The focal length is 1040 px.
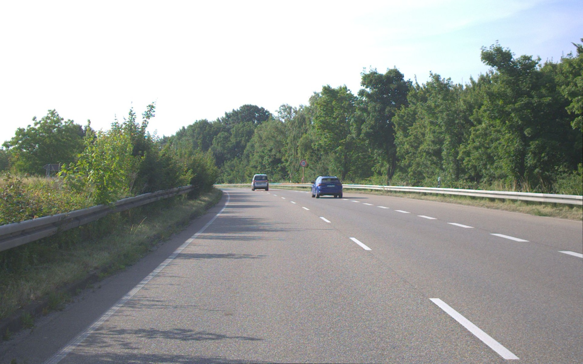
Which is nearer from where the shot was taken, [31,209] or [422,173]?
[31,209]

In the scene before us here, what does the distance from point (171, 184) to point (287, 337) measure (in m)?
21.8

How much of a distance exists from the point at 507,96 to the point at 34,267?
37.7 metres

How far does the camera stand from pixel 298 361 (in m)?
8.69

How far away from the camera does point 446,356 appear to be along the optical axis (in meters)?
8.85

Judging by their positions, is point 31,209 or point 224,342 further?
point 31,209

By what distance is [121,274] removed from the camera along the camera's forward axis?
15675mm

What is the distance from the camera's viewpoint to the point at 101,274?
47.1ft

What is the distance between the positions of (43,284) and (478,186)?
5114 cm

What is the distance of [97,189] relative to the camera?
1981 centimetres

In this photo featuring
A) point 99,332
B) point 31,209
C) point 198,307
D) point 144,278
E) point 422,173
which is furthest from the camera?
point 422,173

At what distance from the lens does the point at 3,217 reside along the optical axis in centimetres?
1230

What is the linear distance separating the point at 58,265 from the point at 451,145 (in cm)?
5418

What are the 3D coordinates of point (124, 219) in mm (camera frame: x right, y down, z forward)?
(-3662, 905, 23153)

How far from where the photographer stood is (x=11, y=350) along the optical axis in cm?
915

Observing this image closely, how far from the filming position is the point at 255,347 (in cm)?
938

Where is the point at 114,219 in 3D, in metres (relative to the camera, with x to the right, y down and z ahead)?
(-3.49, 0.81, 20.71)

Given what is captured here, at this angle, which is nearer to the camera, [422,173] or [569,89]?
[569,89]

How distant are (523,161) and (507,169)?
4.49 meters

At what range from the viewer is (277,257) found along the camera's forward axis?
62.7ft

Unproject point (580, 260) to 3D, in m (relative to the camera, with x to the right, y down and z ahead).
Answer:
(5.23, 1.47, 18.72)

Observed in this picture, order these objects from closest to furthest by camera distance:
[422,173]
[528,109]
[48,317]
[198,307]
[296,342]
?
[296,342] < [48,317] < [198,307] < [528,109] < [422,173]

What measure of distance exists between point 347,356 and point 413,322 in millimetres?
1965
